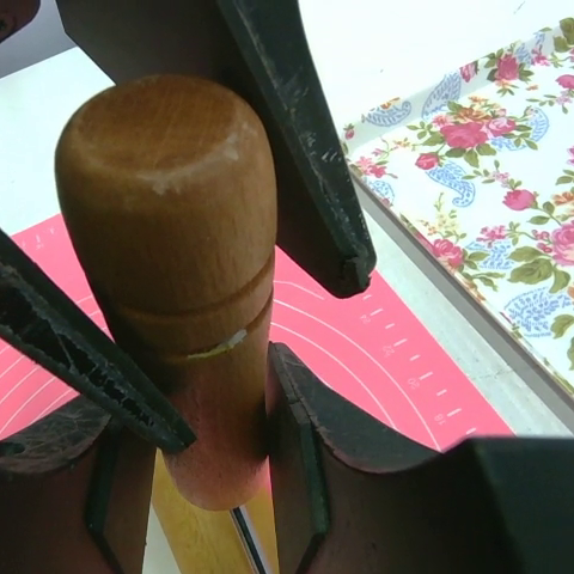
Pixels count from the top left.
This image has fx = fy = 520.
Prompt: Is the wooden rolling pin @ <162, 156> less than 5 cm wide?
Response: Yes.

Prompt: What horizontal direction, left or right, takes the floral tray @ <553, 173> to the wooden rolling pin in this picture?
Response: left

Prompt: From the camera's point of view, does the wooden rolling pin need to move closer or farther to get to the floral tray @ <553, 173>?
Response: farther

